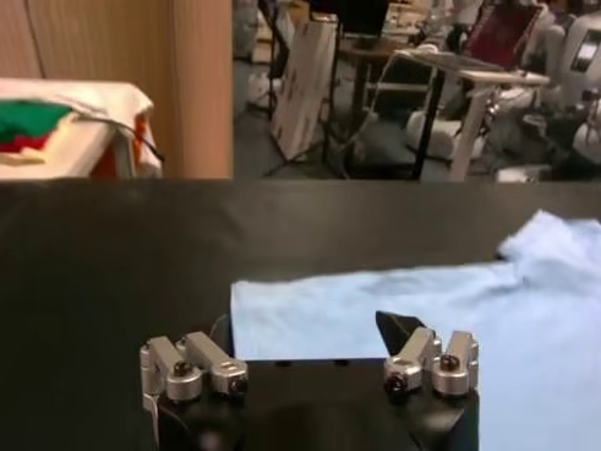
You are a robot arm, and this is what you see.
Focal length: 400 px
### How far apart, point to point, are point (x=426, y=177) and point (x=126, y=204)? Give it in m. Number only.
2.506

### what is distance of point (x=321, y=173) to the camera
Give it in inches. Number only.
101.8

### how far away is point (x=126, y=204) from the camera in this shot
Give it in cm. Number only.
49.5

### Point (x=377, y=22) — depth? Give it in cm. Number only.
298.2

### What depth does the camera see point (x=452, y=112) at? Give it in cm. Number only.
304.1

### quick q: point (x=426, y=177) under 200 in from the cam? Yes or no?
yes

